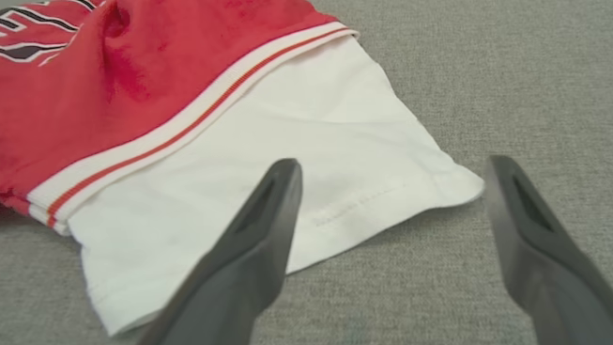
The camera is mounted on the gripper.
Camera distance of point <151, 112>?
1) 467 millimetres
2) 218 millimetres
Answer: 2
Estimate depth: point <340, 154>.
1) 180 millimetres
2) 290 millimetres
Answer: 1
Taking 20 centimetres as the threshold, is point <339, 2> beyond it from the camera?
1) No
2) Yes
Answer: 2
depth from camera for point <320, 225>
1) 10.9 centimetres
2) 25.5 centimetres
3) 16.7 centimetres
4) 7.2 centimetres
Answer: 3
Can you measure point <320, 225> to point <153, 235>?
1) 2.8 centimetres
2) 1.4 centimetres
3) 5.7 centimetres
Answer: 3
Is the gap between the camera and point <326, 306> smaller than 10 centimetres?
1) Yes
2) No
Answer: 2
